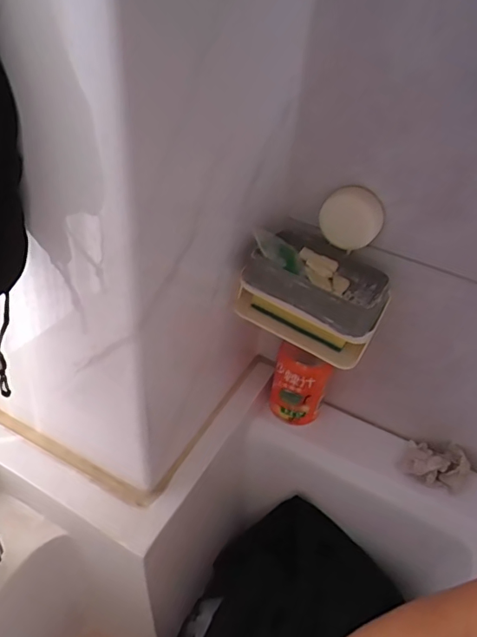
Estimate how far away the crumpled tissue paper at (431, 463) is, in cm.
55.7
